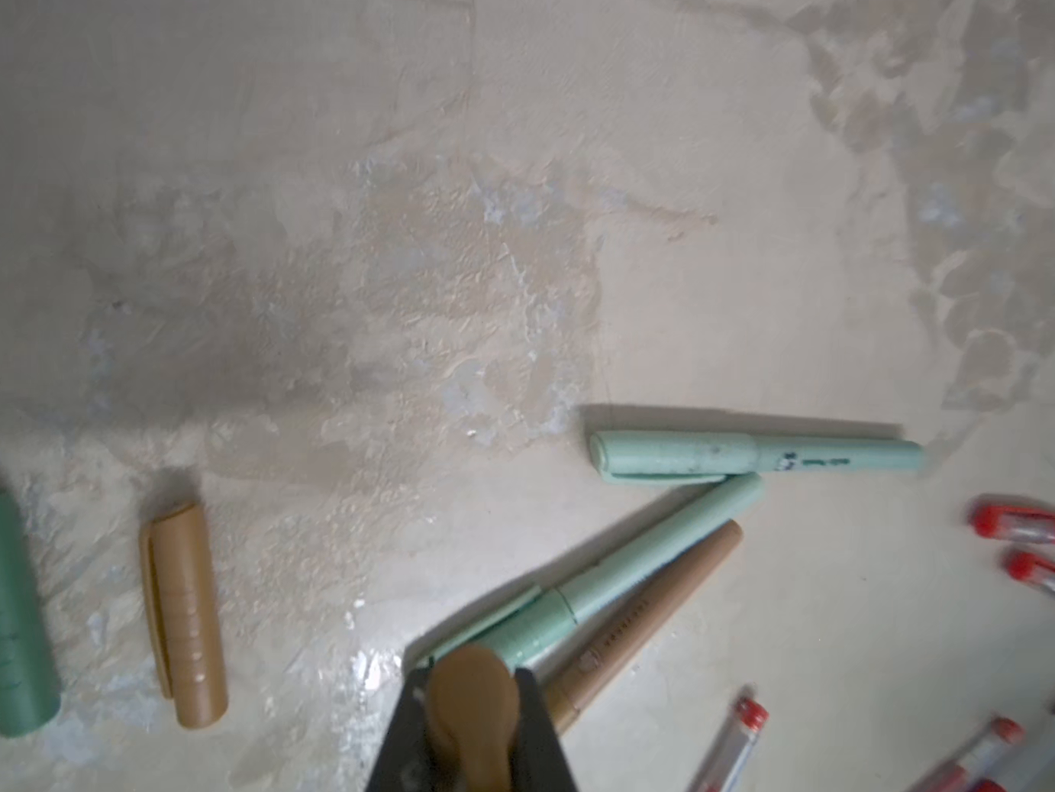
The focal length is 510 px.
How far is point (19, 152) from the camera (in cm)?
12.1
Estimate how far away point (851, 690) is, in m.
0.215
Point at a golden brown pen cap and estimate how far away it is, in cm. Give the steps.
Pixel: (179, 586)
Edge pixels: (170, 514), (196, 727)
Size in the image = √((196 − 170)² + (727 − 514)²) = 215 px
Physical size ≈ 5.7 cm
Distance from the camera = focal length × physical size / size in the image = 510 × 5.7 / 215 = 13.5 cm
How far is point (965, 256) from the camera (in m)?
0.196
